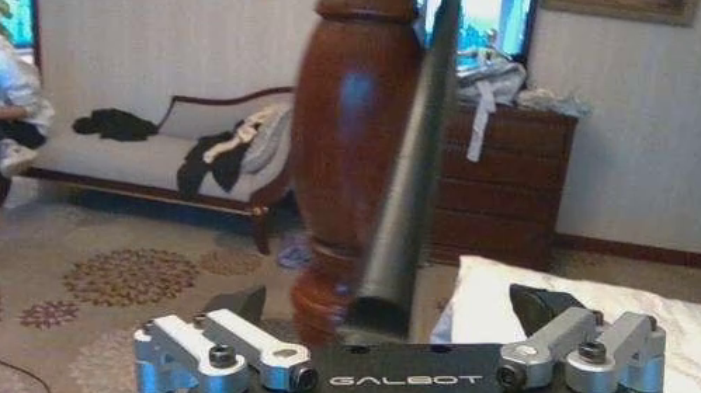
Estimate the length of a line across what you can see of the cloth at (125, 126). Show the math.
True size ~ 48.0 cm
Opposite edges: (79, 119), (157, 131)
Size in pixels = sqrt((157 - 79)**2 + (131 - 119)**2) = 79 px
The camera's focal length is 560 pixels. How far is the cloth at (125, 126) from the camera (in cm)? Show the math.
Distance = focal length * true size / size in pixels = 560 * 48.0 / 79 = 340.3 cm
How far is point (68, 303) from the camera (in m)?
2.277
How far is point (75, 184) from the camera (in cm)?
301.9
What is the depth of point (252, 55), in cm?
344.1
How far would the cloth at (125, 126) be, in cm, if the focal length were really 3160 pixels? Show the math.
Distance = focal length * true size / size in pixels = 3160 * 48.0 / 79 = 1920.0 cm
